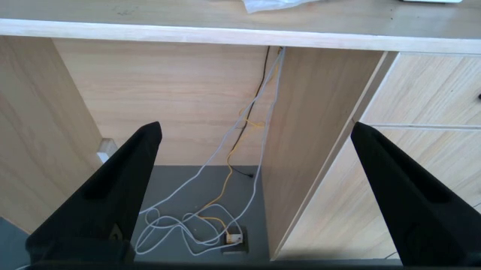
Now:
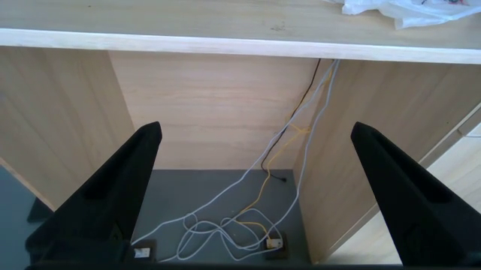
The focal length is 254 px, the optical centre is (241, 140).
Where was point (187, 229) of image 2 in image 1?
[148, 223]
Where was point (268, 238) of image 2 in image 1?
[227, 233]
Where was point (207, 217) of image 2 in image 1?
[170, 212]
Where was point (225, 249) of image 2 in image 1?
[185, 244]
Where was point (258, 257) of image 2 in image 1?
[217, 252]
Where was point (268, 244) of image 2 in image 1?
[228, 239]
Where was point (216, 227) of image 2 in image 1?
[177, 222]
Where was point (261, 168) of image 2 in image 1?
[228, 164]
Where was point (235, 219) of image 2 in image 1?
[197, 214]
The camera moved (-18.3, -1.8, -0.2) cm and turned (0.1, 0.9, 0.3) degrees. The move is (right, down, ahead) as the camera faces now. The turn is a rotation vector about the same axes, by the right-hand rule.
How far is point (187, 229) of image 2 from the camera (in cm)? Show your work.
Same point in image 1: (148, 223)
Lens distortion: small
With the camera's turn undone = (148, 223) rotated by (-0.1, -0.9, -0.3) degrees = (144, 224)
Disparity in x = 144 - 187 = -43 px
Pixels from centre = 144 - 241 = -97 px
Depth = (focal length · move right - pixels from centre · move ahead) / disparity = (254 · (-18.3) - (-97) · (-0.2)) / (-43) = (-4648.2 - 19.4) / (-43) = -4667.6 / (-43) = 108.5 cm
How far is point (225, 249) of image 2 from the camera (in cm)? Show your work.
Same point in image 1: (185, 244)
Lens distortion: small
With the camera's turn undone = (185, 244) rotated by (-0.1, -0.9, -0.3) degrees = (181, 245)
Disparity in x = 181 - 225 = -44 px
Pixels from centre = 181 - 241 = -60 px
Depth = (focal length · move right - pixels from centre · move ahead) / disparity = (254 · (-18.3) - (-60) · (-0.2)) / (-44) = (-4648.2 - 12) / (-44) = -4660.2 / (-44) = 105.9 cm
